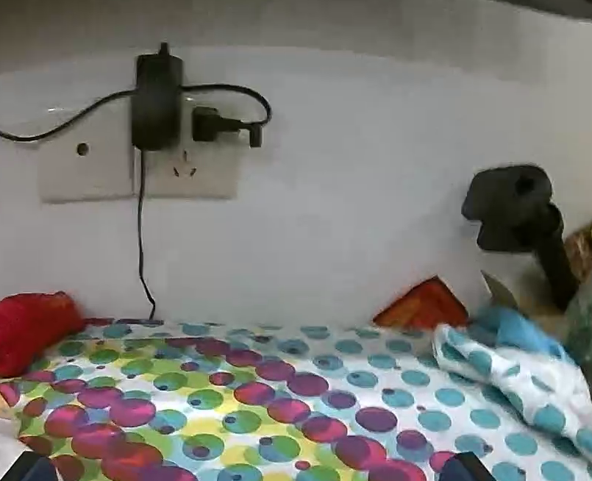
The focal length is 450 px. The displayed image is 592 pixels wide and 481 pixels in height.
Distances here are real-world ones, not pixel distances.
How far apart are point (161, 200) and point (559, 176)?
38.3cm

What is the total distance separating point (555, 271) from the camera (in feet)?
1.22

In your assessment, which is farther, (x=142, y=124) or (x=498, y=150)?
(x=498, y=150)

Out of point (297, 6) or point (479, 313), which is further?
point (479, 313)

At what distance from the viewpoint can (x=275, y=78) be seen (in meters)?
0.35

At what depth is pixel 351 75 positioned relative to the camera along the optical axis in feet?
1.18

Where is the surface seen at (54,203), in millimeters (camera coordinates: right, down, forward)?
(-206, -39, 353)

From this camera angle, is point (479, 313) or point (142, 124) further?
point (479, 313)

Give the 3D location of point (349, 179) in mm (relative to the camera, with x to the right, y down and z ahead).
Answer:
(46, -52, 383)

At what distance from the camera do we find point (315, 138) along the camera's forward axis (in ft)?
1.22

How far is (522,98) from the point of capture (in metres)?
0.38

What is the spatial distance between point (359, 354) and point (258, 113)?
211 mm

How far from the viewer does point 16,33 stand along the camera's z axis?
1.019 feet

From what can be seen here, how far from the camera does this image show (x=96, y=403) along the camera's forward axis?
264 mm

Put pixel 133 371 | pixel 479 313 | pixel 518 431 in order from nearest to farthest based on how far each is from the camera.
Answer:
pixel 518 431 → pixel 133 371 → pixel 479 313

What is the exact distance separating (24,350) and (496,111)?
446 mm

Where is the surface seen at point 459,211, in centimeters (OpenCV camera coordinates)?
(15.1, -3.1, 40.2)

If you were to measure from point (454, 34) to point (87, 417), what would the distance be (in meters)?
0.42

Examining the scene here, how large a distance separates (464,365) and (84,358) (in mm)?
299

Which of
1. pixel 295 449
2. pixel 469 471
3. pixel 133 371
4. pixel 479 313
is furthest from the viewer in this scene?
pixel 479 313

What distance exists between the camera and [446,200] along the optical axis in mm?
397

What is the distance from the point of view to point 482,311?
0.42 metres

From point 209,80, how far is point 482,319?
327 mm
